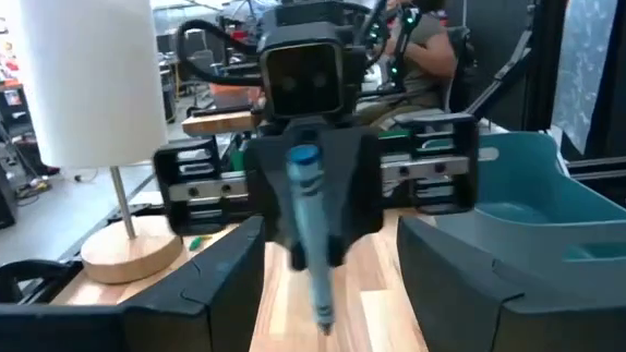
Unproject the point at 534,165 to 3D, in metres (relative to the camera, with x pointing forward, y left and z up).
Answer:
(0.529, -0.328, 0.016)

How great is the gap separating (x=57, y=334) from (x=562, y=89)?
319.4 centimetres

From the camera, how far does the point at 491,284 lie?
6.5 cm

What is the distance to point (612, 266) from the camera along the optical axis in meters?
0.313

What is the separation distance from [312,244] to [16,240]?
3.371 m

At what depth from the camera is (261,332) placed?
38.1 centimetres

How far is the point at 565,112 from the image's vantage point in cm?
251.4

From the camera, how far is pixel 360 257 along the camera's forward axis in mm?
492

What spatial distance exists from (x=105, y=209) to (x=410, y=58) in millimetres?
2708

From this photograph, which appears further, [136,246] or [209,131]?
[209,131]

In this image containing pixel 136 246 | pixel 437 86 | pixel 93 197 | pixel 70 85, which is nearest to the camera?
pixel 70 85

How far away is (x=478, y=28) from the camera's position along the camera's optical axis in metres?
3.139

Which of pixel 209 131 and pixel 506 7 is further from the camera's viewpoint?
pixel 506 7

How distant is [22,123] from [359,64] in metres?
5.916

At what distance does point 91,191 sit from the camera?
341.8 centimetres

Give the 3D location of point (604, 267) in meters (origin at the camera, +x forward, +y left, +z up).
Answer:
(0.314, -0.254, -0.080)

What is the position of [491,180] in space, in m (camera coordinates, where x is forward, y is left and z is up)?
(0.553, -0.276, -0.007)

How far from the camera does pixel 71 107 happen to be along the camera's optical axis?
0.396 meters

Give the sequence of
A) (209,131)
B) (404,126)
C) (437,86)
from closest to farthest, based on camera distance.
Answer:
(404,126)
(209,131)
(437,86)

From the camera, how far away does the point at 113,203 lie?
10.086 ft

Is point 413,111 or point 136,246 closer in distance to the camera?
point 136,246

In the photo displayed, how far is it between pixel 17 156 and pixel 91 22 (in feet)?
14.182

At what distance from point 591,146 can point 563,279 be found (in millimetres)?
2378
